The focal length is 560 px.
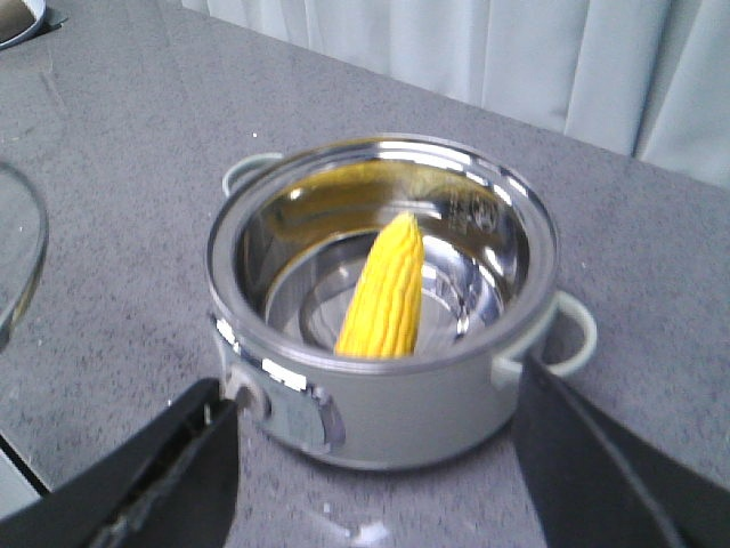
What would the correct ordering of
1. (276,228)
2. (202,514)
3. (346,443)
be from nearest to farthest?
(202,514)
(346,443)
(276,228)

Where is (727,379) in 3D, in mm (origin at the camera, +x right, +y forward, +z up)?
(287, 445, -93)

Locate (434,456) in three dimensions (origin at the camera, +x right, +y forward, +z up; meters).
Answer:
(0.047, 0.368, -0.127)

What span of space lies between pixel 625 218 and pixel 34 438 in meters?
0.574

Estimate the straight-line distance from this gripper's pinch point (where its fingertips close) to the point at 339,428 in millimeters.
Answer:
228

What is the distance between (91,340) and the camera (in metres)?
0.501

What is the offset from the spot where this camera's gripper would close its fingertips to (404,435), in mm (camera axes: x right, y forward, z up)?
(23, 225, -74)

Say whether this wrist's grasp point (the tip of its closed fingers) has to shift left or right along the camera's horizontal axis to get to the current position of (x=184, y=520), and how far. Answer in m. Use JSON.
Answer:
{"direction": "left", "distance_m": 0.031}

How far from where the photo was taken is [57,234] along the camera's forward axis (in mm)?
606

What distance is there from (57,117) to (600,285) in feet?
2.399

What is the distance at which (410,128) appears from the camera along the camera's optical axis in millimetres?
729

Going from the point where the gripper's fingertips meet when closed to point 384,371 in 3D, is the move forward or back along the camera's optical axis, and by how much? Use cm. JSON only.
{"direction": "forward", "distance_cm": 18.5}

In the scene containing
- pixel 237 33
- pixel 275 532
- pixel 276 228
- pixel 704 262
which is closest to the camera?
pixel 275 532

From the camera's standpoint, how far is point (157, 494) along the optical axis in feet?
0.262

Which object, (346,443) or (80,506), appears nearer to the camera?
(80,506)

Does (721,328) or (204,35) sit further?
(204,35)

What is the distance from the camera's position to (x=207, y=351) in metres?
0.485

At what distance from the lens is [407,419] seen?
33.0cm

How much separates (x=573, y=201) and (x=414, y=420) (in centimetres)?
37.4

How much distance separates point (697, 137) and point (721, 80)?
66 mm

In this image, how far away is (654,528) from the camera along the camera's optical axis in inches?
2.51

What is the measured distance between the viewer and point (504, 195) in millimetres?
414

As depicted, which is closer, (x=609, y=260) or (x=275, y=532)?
(x=275, y=532)

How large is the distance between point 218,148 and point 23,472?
0.423m

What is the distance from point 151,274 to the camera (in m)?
0.557

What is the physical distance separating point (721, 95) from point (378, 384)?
1.609 ft

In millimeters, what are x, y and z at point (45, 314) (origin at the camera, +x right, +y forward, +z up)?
(-294, 526, -50)
